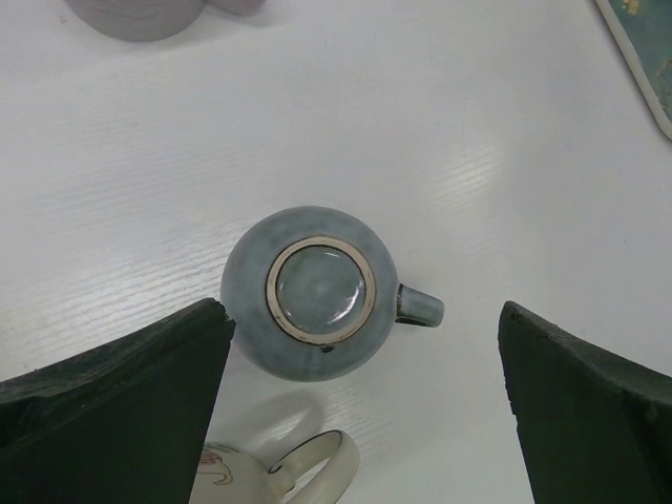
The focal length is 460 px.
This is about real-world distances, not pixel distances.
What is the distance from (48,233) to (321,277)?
6.88 inches

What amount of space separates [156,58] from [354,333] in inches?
8.92

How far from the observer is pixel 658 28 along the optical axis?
39.9 cm

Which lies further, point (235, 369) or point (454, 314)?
point (454, 314)

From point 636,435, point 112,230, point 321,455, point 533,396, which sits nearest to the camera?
point 636,435

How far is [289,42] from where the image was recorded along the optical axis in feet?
1.082

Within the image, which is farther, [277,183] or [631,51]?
[631,51]

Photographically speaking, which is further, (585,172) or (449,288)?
(585,172)

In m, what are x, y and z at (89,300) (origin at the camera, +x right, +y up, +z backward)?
(-0.146, -0.029, -0.283)

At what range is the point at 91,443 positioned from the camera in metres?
0.083

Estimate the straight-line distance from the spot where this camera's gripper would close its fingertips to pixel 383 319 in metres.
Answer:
0.088

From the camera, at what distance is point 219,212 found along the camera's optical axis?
12.01 inches

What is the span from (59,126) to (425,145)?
241 millimetres

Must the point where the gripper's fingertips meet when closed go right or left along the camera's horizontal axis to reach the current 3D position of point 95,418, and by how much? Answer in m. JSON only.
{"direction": "left", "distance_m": 0.051}

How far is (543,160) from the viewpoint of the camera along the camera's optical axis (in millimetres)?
360

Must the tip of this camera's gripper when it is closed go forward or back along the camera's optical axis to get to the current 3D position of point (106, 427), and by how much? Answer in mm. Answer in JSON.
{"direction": "back", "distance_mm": 62}

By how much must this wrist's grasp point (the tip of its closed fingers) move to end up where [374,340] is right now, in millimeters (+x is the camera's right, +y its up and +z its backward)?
(12, -28, -85)

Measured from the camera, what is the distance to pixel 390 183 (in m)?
0.331

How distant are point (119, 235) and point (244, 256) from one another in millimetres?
108

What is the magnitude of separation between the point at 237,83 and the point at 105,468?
0.280 metres

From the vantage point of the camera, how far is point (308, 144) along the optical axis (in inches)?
12.70

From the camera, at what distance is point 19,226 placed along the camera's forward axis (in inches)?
11.07

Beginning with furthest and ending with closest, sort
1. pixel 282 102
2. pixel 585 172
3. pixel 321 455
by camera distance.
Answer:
1. pixel 585 172
2. pixel 282 102
3. pixel 321 455

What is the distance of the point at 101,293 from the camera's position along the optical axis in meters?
0.285

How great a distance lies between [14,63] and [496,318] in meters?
0.358

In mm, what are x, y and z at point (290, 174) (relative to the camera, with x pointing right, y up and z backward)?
(-30, 53, -317)

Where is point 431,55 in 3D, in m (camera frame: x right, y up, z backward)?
(0.075, 0.154, -0.352)
